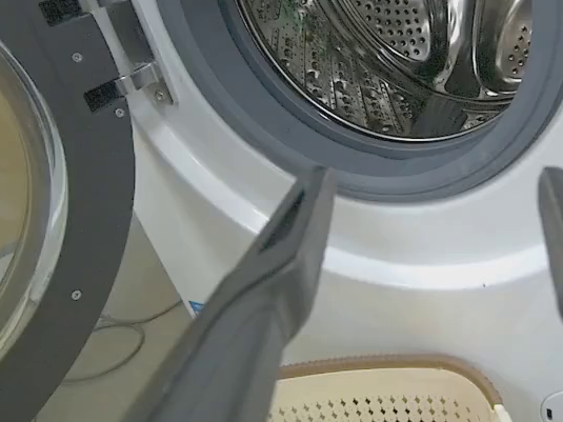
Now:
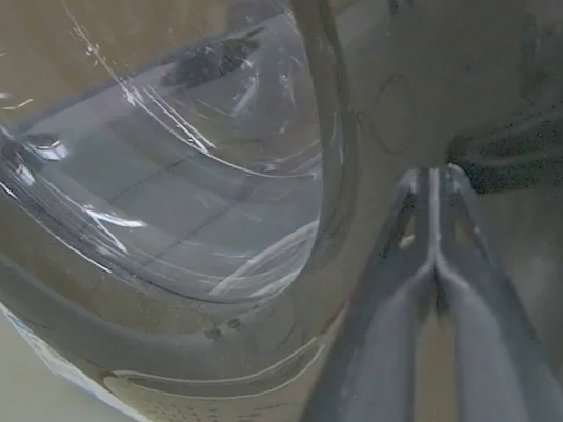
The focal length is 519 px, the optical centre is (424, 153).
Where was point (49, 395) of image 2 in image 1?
hidden
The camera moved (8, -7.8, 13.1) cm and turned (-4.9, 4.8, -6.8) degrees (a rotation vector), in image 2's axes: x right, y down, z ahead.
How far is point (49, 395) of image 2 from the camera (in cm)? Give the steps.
Match in image 1: hidden, so can't triangulate
Depth ≈ 58.3 cm
